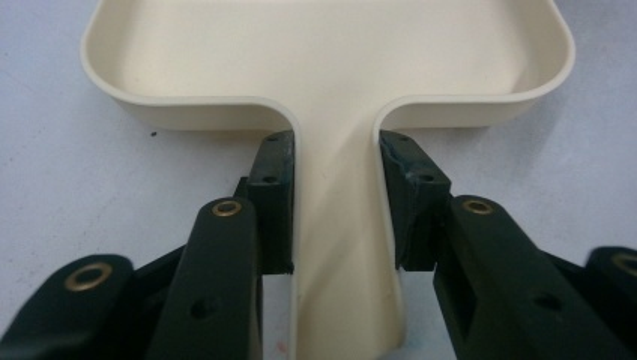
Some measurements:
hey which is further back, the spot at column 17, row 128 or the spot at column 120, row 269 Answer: The spot at column 17, row 128.
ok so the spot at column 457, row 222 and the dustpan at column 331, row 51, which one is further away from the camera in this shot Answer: The dustpan at column 331, row 51.
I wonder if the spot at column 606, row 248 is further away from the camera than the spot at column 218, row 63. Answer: No.
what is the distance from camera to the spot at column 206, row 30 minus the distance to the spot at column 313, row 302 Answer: 33 mm.
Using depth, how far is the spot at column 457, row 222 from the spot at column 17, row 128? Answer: 171 mm.
